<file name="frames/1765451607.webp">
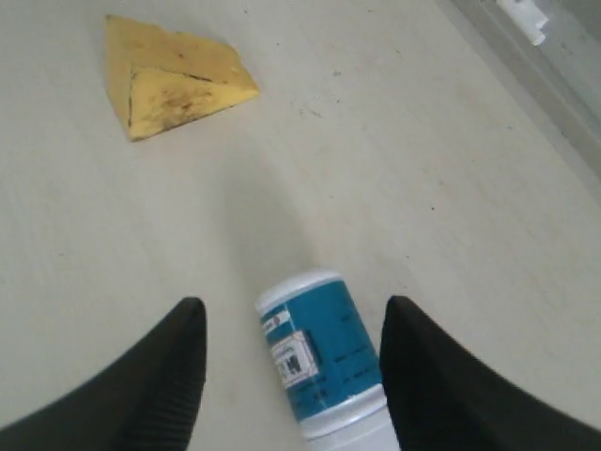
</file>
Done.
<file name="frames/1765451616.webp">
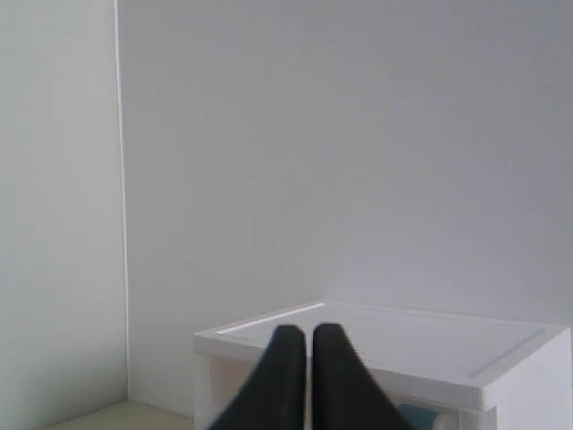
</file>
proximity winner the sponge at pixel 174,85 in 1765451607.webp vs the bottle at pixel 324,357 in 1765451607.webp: bottle
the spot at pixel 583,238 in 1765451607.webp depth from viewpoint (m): 0.217
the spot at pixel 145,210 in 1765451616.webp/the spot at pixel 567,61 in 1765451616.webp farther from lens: spot at pixel 145,210 in 1765451616.webp
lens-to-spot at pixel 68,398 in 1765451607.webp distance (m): 0.071
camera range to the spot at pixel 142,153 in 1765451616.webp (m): 1.074
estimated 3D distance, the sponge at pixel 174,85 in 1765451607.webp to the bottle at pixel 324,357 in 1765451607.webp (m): 0.133
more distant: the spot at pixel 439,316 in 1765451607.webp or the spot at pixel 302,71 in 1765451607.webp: spot at pixel 302,71 in 1765451607.webp
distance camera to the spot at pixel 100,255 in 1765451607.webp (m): 0.204
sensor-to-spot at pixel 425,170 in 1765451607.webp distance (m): 0.229
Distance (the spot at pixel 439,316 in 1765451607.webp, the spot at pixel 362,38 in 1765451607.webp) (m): 0.155
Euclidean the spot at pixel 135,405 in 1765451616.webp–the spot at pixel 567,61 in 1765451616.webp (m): 0.942
